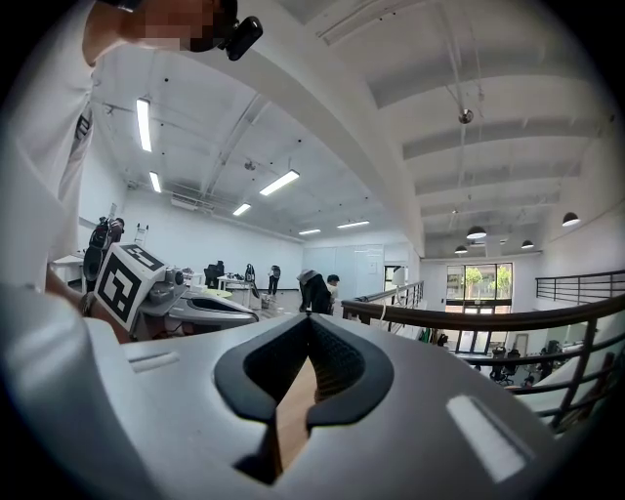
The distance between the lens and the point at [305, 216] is 5.9 meters.
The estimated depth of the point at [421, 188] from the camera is 3.1 meters.
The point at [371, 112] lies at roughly 1.6 meters from the camera.
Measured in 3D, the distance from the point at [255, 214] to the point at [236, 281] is 3.1 meters.
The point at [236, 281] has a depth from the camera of 3.2 meters.
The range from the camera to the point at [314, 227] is 5.9 meters.
